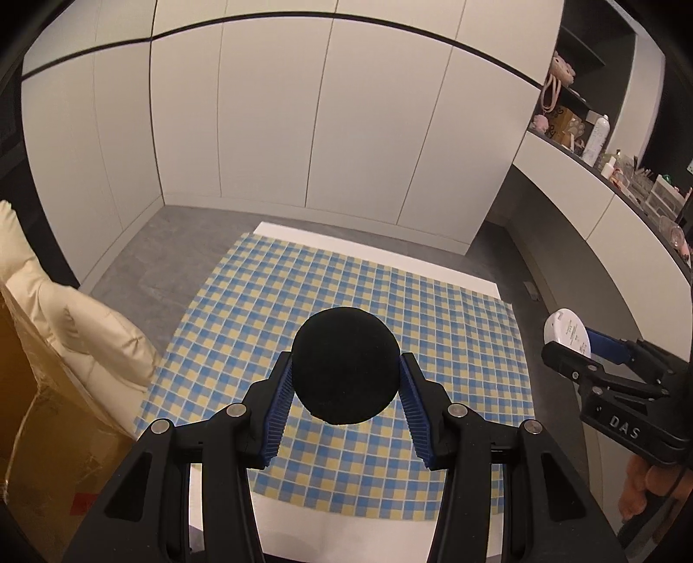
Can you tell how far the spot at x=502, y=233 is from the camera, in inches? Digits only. 68.7
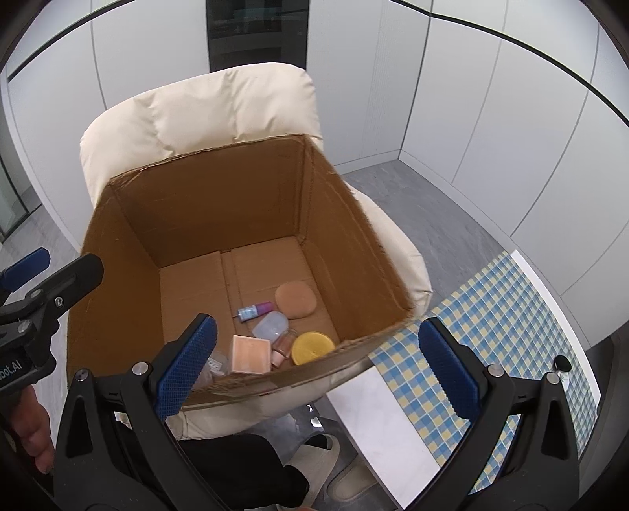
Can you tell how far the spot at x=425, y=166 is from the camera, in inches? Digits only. 53.1
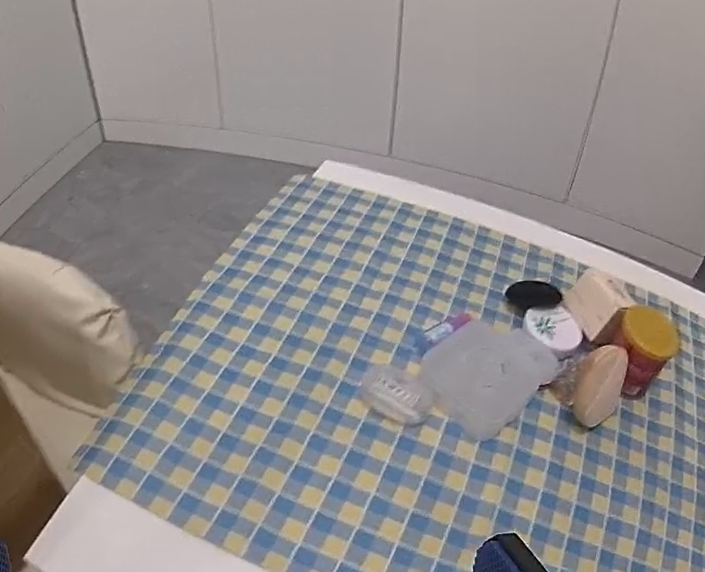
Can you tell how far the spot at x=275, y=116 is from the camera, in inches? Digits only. 56.5
